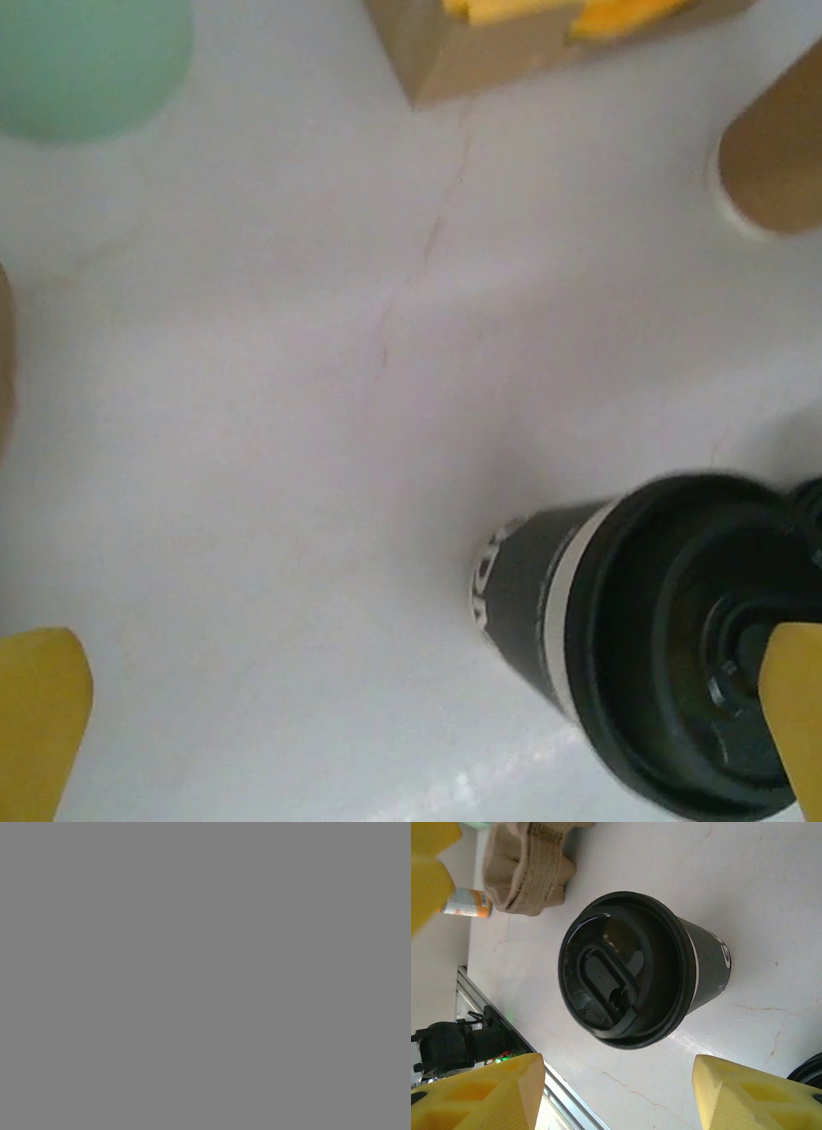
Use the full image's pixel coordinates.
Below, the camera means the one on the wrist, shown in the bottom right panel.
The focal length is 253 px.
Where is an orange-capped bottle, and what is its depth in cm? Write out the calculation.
Location: (465, 902)
Endpoints: (465, 916), (468, 888)
Apparent size = √((468 - 465)² + (916 - 888)²) = 28 px
Physical size ≈ 5.4 cm
Depth = focal length × physical size / apparent size = 253 × 5.4 / 28 = 48.8 cm
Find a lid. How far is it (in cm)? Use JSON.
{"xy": [626, 970], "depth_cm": 12.3}
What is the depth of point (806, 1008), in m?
0.18
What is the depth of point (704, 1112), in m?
0.08
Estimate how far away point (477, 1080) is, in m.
0.07
